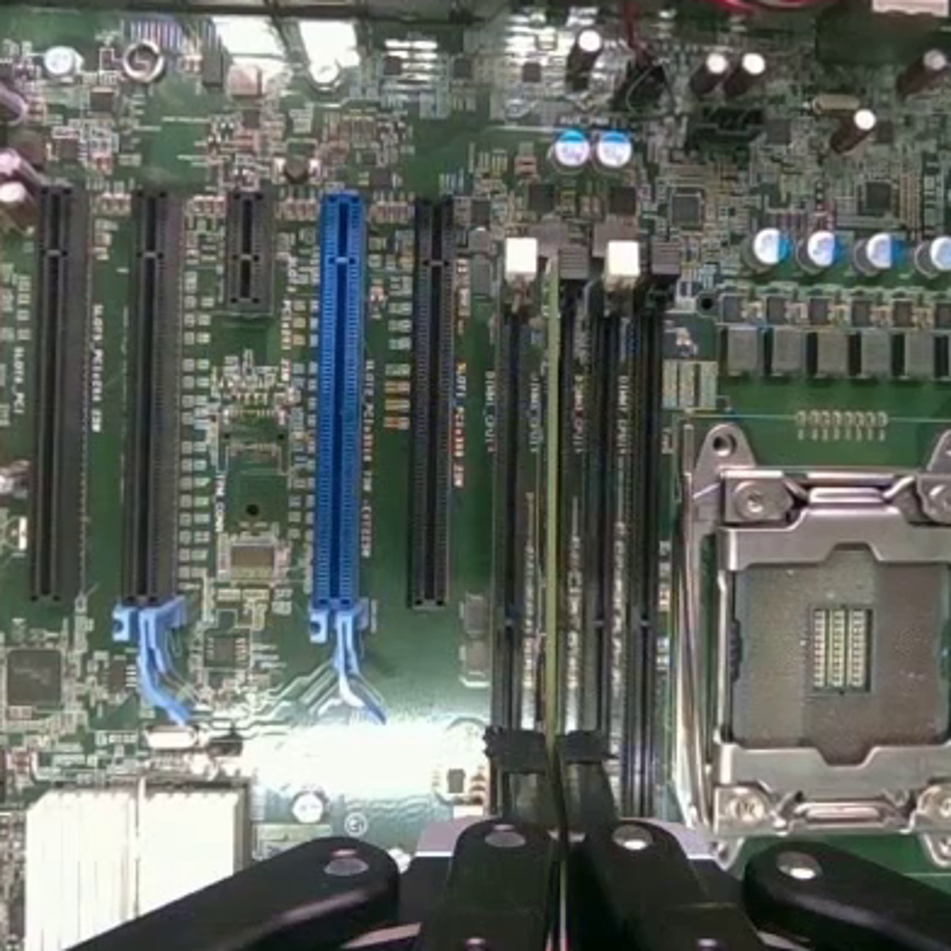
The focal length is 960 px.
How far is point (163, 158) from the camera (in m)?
0.22
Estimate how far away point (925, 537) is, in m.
0.22
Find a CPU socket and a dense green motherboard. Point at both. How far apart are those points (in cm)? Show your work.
CPU socket: at (847, 704), depth ≈ 22.2 cm
Dense green motherboard: at (425, 117), depth ≈ 22.0 cm
Difference in the image plane ≈ 16.8 cm
Depth difference = 22.2 − 22.0 = 0.2 cm
Distance = √(difference in the image plane² + depth difference²) = √(16.8² + 0.2²) = 16.8 cm
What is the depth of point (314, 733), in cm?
21.7
